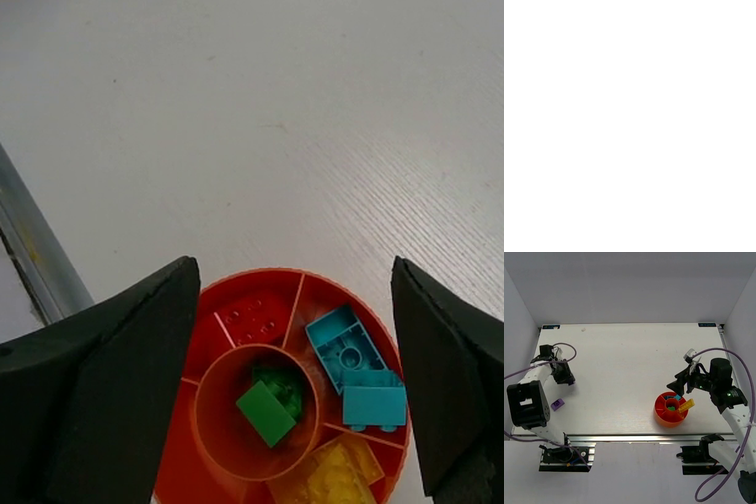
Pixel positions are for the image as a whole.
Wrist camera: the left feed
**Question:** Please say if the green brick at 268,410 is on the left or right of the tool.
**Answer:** Hmm, left.

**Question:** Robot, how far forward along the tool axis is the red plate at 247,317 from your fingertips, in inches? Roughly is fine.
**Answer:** Around 2 inches forward.

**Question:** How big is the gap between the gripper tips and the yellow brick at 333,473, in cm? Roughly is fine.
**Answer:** Looks like 15 centimetres.

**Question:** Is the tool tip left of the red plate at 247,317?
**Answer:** No.

